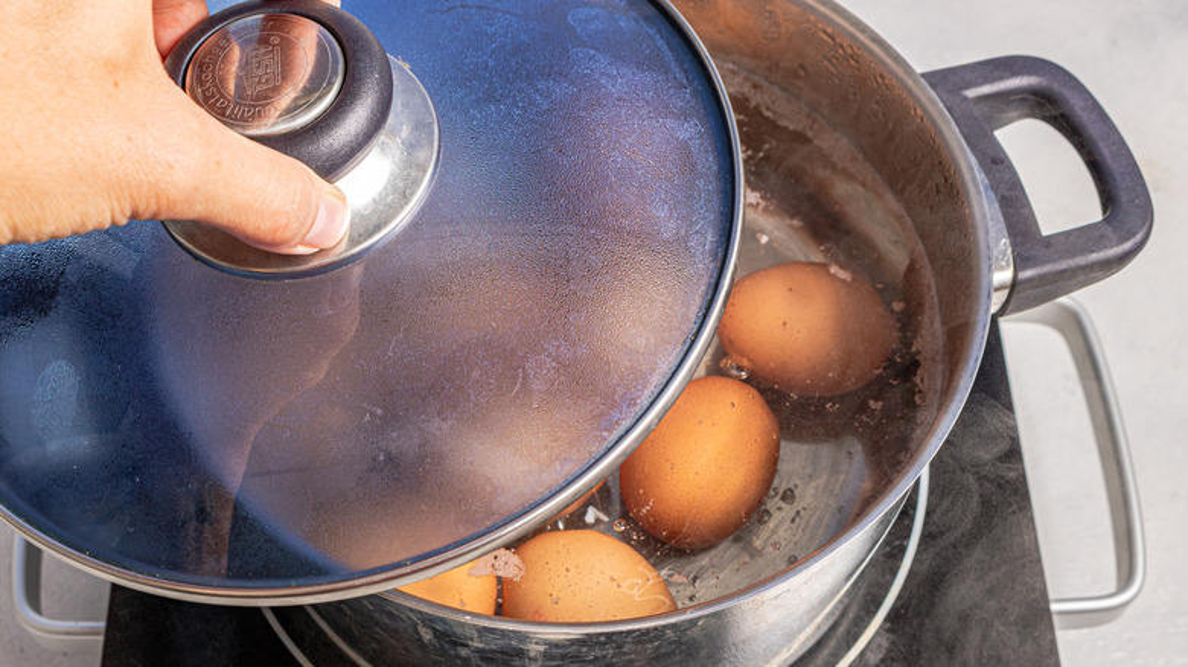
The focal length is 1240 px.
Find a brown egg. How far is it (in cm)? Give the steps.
Pixel: (584, 580)
Endpoints: (504, 579), (667, 587)
Size in pixels = √((667 - 504)² + (587 - 579)²) = 163 px
True size ≈ 4.8 cm
Depth = focal length × true size / size in pixels = 1240 × 4.8 / 163 = 36.5 cm
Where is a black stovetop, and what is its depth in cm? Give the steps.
Pixel: (919, 629)
Endpoints: (104, 652), (1033, 545)
Size in pixels = √((1033 - 104)² + (652 - 545)²) = 935 px
True size ≈ 29.9 cm
Depth = focal length × true size / size in pixels = 1240 × 29.9 / 935 = 39.7 cm
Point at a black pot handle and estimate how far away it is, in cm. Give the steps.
Pixel: (1092, 145)
Endpoints: (992, 60), (1101, 276)
Size in pixels = √((1101 - 992)² + (276 - 60)²) = 242 px
True size ≈ 7.4 cm
Depth = focal length × true size / size in pixels = 1240 × 7.4 / 242 = 37.9 cm
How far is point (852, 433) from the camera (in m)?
0.42
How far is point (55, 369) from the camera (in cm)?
27.8
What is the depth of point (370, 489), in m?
0.27
